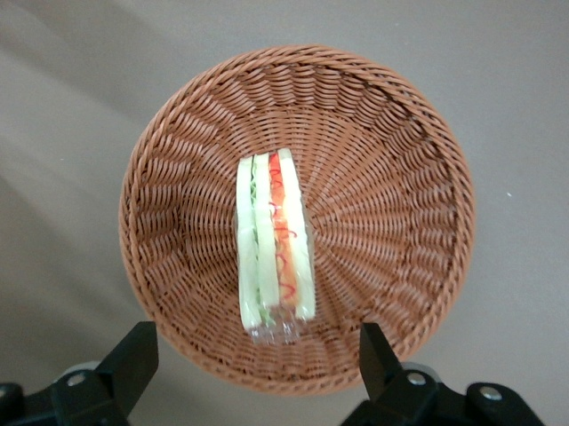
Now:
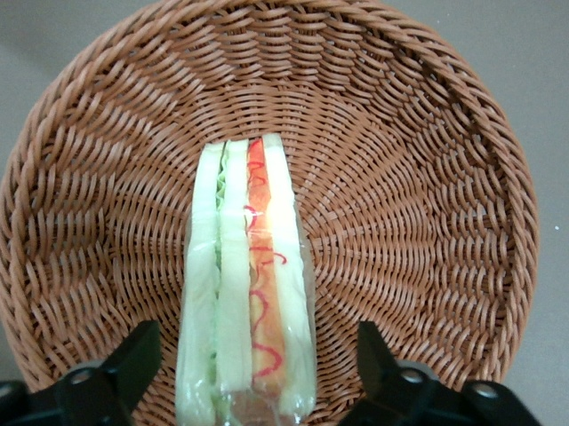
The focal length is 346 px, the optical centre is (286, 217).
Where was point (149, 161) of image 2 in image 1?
[203, 172]
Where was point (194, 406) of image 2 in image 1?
[250, 314]
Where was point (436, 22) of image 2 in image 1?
[404, 44]
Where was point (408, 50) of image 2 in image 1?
[373, 85]
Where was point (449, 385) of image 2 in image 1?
[417, 311]
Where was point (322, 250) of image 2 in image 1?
[325, 224]
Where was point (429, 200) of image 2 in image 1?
[403, 182]
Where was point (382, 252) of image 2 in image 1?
[369, 223]
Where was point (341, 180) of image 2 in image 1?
[336, 175]
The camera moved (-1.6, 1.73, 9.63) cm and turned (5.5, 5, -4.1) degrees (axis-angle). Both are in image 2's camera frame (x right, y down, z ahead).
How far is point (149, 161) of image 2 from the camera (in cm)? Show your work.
Match in image 1: (203, 172)
Lens distortion: small
Without the rotation = (203, 172) rotated by (-5.5, -5, 4.1) degrees = (174, 198)
Shift in y = 198 - 161 = 37 px
Pixels from centre = 198 - 217 = -19 px
Depth = (focal length * move down - pixels from centre * move ahead) / shift = (346 * 1.73 - (-19) * 9.63) / 37 = (598.58 - (-182.97)) / 37 = 781.55 / 37 = 21.1 cm
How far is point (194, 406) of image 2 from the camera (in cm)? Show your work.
Match in image 1: (250, 314)
Lens distortion: small
Without the rotation = (250, 314) rotated by (-5.5, -5, 4.1) degrees = (209, 348)
Shift in y = 348 - 406 = -58 px
Pixels from centre = 348 - 217 = 131 px
Depth = (focal length * move down - pixels from centre * move ahead) / shift = (346 * 1.73 - 131 * 9.63) / (-58) = (598.58 - 1261.53) / (-58) = -662.95 / (-58) = 11.4 cm
